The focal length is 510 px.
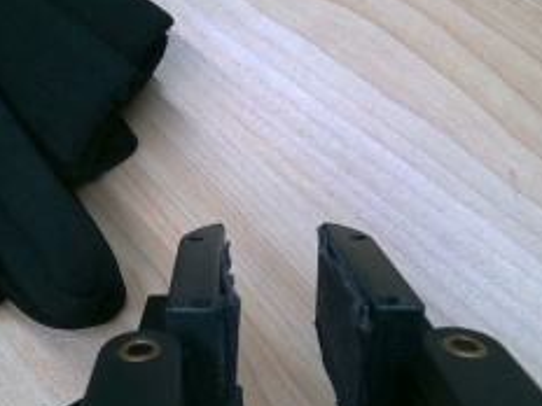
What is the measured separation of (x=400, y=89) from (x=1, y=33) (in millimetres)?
124

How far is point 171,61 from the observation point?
168mm

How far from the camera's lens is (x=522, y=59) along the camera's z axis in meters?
0.172

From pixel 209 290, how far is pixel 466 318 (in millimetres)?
93

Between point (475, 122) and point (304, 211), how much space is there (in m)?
0.061

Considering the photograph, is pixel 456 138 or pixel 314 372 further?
pixel 456 138

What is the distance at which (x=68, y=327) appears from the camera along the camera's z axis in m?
0.128

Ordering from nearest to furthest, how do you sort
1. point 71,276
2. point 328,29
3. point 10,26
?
point 71,276
point 10,26
point 328,29

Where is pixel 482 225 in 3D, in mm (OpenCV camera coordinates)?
(61, 7, 152)

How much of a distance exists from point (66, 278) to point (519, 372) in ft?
0.341

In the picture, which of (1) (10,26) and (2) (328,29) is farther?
(2) (328,29)

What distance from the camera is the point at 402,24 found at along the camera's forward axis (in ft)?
0.574

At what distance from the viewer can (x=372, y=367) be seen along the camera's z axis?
0.074 m

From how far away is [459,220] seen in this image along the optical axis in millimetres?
152

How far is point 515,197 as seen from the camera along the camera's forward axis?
155mm

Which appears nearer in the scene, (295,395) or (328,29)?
(295,395)

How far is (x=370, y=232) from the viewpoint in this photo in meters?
0.150

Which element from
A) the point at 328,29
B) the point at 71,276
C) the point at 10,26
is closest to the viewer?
the point at 71,276

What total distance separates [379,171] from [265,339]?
6.1 centimetres

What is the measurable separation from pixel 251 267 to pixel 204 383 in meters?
0.073

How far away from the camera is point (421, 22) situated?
17.5 centimetres

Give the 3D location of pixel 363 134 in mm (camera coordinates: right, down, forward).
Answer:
(28, -21, 161)

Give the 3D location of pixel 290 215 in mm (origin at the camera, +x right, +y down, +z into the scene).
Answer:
(6, 4, 151)
